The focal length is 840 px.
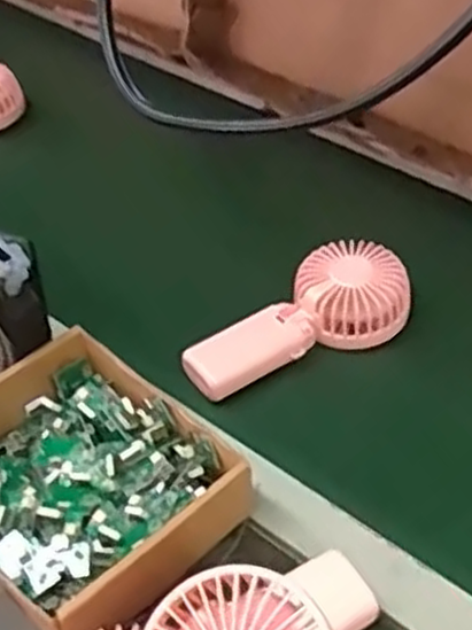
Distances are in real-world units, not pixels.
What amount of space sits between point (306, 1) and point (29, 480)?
1.890 ft

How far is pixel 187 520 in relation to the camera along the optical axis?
459 mm

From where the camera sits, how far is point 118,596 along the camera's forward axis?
43.0 centimetres

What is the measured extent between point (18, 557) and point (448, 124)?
60.1 cm

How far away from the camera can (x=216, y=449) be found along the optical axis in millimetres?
503

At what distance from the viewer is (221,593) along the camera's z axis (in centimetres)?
38.1

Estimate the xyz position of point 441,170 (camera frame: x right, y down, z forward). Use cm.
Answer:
(19.4, -13.7, 78.3)

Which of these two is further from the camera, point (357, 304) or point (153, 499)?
point (357, 304)

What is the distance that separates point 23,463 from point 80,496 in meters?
0.054

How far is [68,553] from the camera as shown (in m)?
0.473

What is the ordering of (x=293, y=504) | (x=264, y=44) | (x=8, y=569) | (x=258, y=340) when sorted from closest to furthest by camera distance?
1. (x=8, y=569)
2. (x=293, y=504)
3. (x=258, y=340)
4. (x=264, y=44)

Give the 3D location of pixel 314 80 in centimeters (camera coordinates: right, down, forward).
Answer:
(8.4, -25.1, 89.9)

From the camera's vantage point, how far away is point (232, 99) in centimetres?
86.9

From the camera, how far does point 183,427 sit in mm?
515

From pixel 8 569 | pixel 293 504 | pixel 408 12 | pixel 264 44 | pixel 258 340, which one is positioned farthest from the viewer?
pixel 264 44

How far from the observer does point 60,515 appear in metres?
0.484

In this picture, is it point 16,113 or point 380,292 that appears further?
point 16,113

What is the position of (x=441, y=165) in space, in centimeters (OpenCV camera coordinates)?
(19.6, -14.2, 79.0)

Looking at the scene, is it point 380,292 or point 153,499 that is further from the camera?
point 380,292

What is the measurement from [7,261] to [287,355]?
206 millimetres

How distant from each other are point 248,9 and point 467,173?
12.33 inches

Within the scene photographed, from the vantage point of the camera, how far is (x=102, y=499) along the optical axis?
498mm

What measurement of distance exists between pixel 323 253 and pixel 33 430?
0.253 metres
